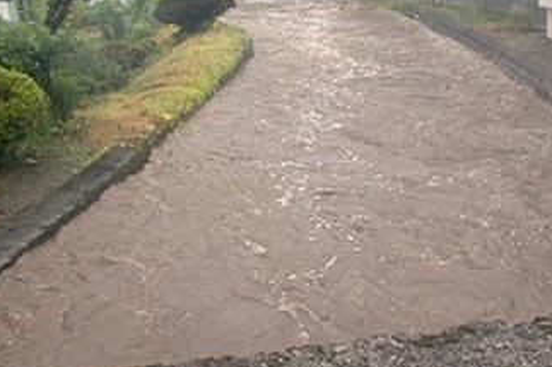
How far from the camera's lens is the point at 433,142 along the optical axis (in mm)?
10234

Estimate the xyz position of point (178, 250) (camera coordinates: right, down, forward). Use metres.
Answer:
(-0.84, 0.57, 6.81)

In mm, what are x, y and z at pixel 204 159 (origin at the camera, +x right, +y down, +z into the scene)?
(-868, -294, 9489)

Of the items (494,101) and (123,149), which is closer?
(123,149)

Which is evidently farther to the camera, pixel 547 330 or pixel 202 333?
pixel 202 333

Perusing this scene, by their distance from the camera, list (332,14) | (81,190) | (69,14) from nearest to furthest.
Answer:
(81,190), (69,14), (332,14)

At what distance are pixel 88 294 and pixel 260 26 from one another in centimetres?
1838

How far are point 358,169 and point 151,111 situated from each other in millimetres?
3115

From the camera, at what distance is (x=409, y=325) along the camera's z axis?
545 centimetres

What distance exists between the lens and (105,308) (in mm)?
5758

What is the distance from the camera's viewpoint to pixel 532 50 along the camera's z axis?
50.5ft

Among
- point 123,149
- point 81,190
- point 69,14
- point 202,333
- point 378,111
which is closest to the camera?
point 202,333

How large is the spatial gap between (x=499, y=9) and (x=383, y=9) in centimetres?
580

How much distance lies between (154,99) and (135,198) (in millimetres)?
3696

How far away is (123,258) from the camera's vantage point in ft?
21.7

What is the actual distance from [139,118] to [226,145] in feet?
3.96

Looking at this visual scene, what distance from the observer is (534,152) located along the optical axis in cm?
953

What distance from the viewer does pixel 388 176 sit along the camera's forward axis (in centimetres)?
881

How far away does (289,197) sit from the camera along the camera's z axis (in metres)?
8.16

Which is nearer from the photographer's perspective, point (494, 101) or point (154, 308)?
point (154, 308)

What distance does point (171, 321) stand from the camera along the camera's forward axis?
5545 millimetres

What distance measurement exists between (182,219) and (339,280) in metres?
1.99

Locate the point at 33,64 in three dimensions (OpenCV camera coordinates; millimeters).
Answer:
(-2784, -1378, 8982)
